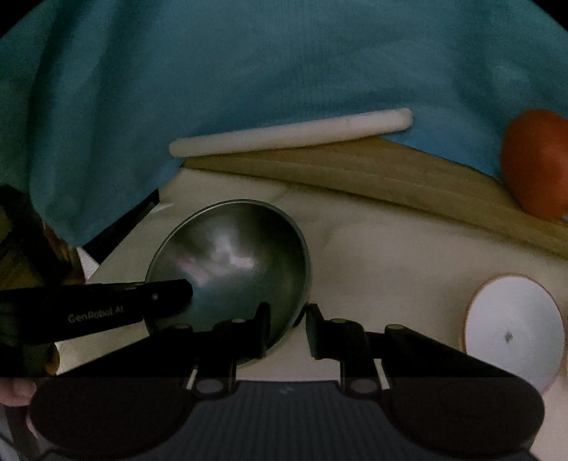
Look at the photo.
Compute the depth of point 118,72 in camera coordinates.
145 mm.
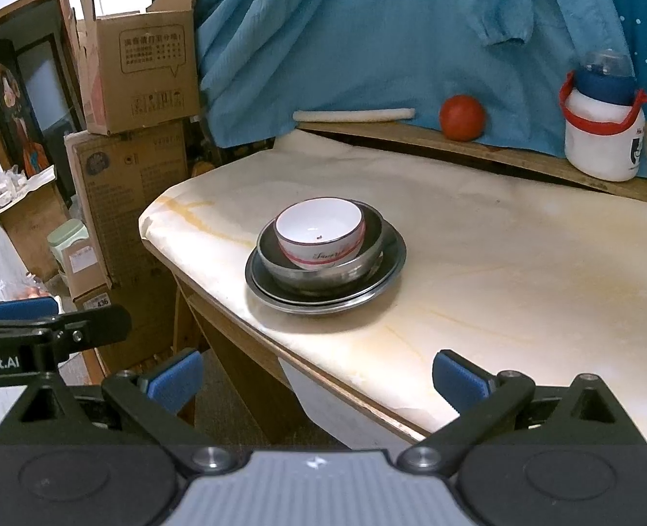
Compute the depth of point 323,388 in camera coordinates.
296 mm.
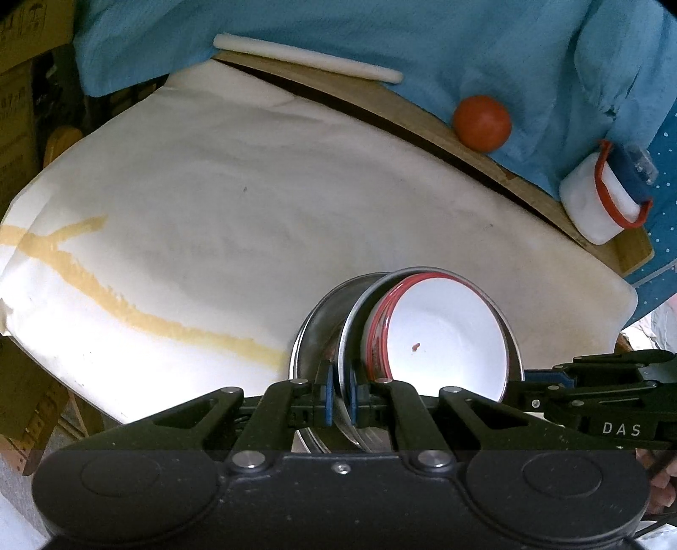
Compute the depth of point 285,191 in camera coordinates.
283 mm.
